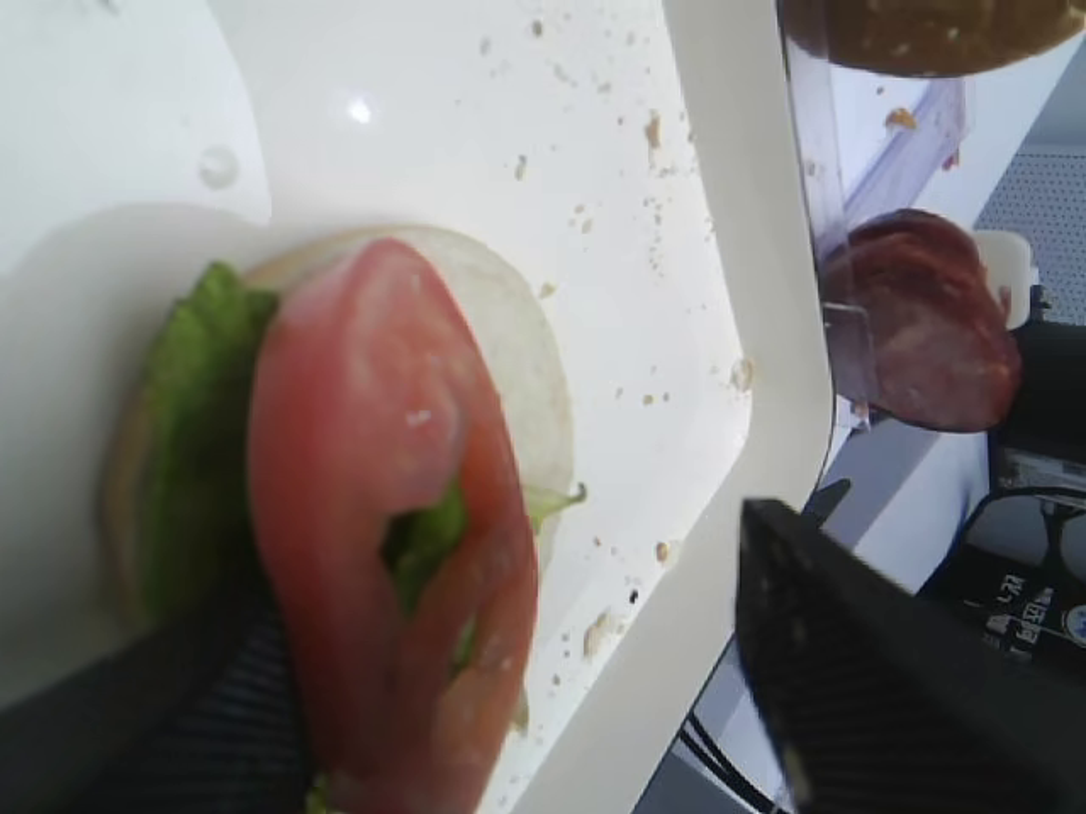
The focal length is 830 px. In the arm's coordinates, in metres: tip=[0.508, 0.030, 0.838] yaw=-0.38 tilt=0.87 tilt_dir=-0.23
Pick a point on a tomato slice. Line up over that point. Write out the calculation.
Tomato slice: pixel (391, 711)
Spot straight below the gripper: (490, 534)
Gap right in the picture ≈ -0.027 m
Gap up in the picture ≈ -0.011 m
Picture right, in the arm's axes = (cos(yaw), sin(yaw)) = (cos(-0.38), sin(-0.38)) = (0.929, -0.371)
Picture up, in the arm's axes = (-sin(yaw), cos(yaw)) = (0.371, 0.929)
Move = gap right × picture right + gap up × picture up = -0.027 × (0.929, -0.371) + (-0.011) × (0.371, 0.929) = (-0.029, 0.000) m
New position = tip + move = (0.508, 0.030) + (-0.029, 0.000) = (0.479, 0.030) m
Distance to move = √((-0.029)² + 0.000²) = 0.029 m
Lined up to begin with (within 0.02 m)? 0.029 ≥ 0.02, so no
